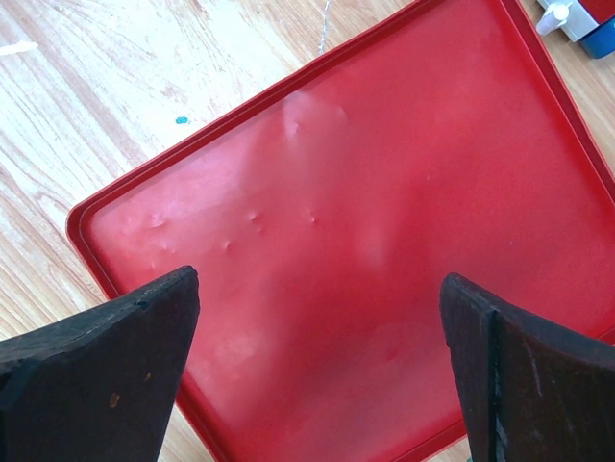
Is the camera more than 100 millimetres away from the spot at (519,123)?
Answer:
Yes.
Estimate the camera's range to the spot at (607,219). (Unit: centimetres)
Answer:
20
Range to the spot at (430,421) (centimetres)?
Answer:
21
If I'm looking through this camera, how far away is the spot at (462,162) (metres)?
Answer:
0.21
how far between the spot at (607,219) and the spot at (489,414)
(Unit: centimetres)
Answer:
16
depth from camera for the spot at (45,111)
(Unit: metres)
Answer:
0.22
